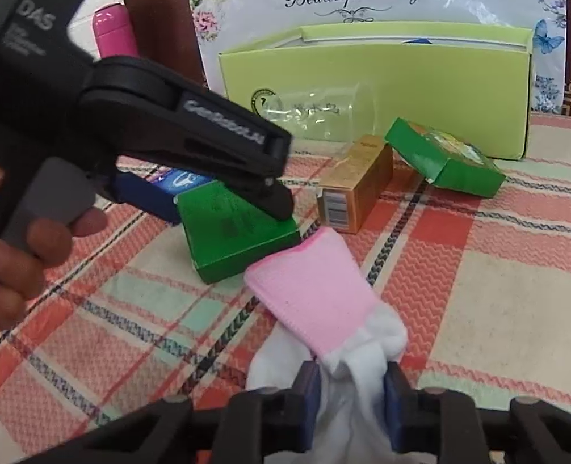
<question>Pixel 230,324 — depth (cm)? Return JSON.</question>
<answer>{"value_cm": 20.6}</answer>
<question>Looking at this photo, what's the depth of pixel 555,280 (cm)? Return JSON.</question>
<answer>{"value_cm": 18.7}</answer>
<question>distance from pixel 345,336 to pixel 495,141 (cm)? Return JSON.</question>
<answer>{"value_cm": 23.0}</answer>
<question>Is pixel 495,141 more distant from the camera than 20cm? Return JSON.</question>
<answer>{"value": true}</answer>
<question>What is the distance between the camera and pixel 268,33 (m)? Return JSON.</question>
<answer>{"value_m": 0.515}</answer>
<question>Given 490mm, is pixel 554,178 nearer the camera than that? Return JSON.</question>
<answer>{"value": true}</answer>
